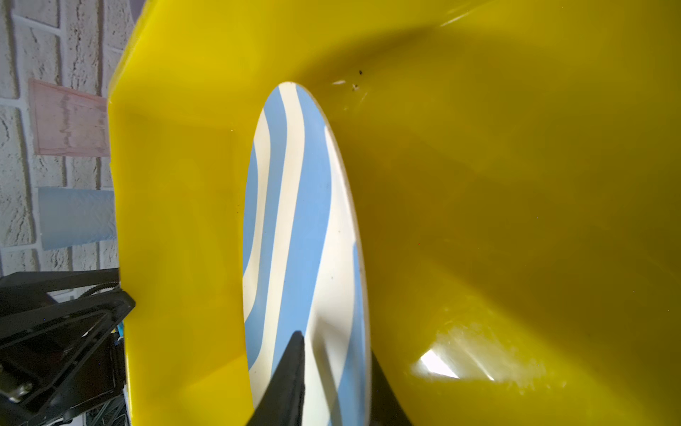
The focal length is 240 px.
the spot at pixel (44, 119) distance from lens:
11 inches
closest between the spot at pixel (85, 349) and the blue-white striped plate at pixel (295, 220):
the blue-white striped plate at pixel (295, 220)
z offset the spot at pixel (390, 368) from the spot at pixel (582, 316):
2 inches
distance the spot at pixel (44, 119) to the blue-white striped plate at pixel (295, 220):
15 inches
